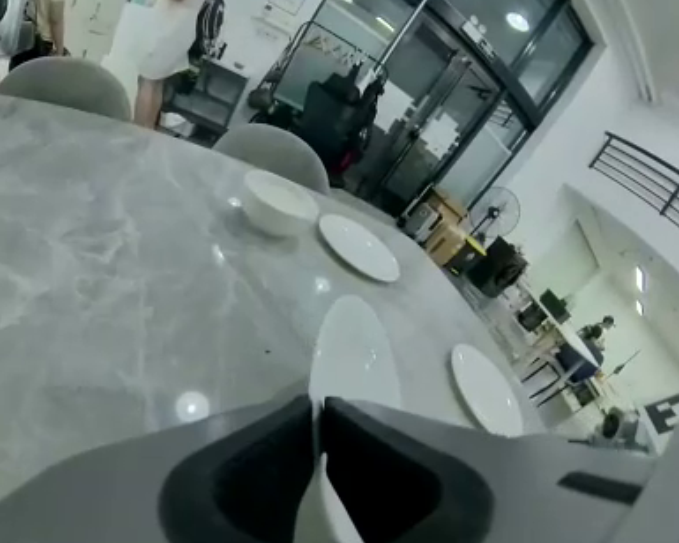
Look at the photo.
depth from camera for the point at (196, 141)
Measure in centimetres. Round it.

Somewhere near 225 centimetres.

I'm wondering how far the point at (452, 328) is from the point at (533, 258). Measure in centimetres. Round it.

That's roughly 575 centimetres.

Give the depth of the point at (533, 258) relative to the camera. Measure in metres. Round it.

About 4.81 metres from the camera.

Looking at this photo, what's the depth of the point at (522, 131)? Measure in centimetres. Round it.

356 centimetres.

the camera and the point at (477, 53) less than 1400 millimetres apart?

no

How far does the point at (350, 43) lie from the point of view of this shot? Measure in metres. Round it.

It's roughly 2.27 metres from the lens.

